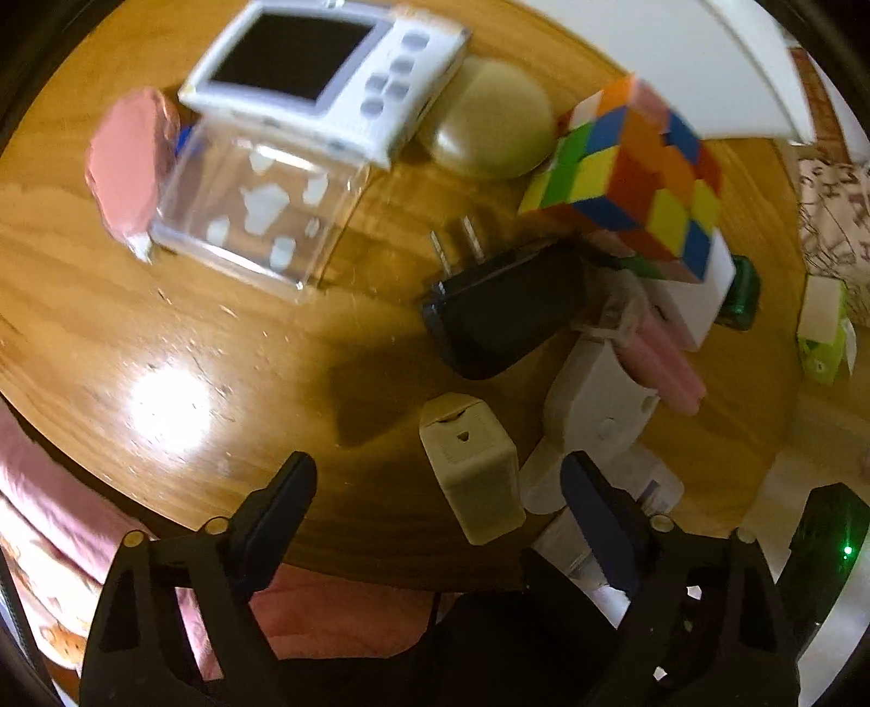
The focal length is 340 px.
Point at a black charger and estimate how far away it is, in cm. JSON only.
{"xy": [505, 310], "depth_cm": 11.6}
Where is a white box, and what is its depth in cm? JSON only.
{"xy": [698, 304], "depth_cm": 13.0}
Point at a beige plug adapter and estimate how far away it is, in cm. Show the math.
Location: (471, 469)
Edge pixels: (437, 481), (514, 445)
Apparent size = √((514 − 437)² + (481 − 445)²) = 85 px
Actual size ≈ 2.7 cm
Distance = focal length × actual size / apparent size = 340 × 2.7 / 85 = 10.8 cm
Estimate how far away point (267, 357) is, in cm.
12.1
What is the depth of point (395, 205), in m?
0.12
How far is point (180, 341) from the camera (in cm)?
11.0
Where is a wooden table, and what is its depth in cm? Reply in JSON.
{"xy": [162, 338], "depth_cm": 10.8}
